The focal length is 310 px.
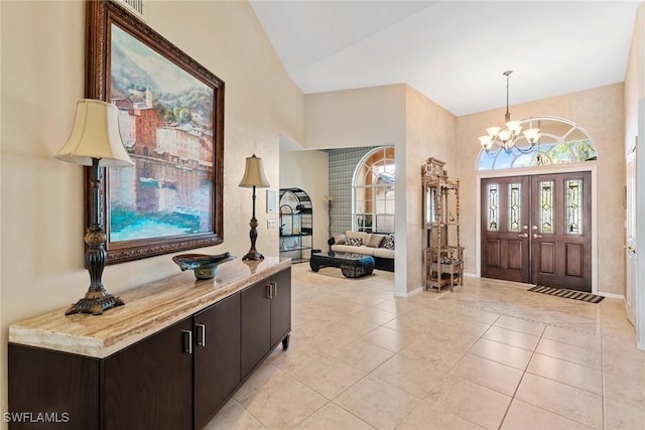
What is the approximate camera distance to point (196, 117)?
8.41 ft

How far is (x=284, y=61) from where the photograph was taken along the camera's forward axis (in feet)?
14.4

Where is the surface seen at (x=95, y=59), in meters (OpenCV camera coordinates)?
(-1.23, -0.84, 1.68)

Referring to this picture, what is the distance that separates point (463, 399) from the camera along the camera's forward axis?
2.24 m

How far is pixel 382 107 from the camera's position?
199 inches

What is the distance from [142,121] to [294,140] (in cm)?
303

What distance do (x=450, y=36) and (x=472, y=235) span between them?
4032 mm

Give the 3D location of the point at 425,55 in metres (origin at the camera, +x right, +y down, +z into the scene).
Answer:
(1.37, -2.11, 4.09)

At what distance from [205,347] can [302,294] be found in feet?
11.3

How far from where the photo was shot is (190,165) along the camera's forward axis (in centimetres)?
249

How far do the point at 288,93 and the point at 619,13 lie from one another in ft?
12.8

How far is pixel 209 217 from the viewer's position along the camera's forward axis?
2732 millimetres

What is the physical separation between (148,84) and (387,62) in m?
3.29

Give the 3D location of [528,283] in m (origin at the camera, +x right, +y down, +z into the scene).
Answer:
(3.84, 1.28, 5.77)

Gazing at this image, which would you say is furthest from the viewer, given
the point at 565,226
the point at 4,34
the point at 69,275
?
the point at 565,226

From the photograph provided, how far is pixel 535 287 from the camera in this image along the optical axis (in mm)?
5539

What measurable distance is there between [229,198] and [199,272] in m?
1.11

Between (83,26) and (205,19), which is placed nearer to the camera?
(83,26)

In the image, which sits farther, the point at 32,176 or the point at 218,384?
the point at 218,384

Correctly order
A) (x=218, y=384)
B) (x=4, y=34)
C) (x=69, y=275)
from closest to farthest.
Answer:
(x=4, y=34) → (x=69, y=275) → (x=218, y=384)

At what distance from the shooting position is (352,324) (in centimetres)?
373

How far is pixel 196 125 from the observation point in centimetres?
256

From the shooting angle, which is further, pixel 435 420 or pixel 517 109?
pixel 517 109
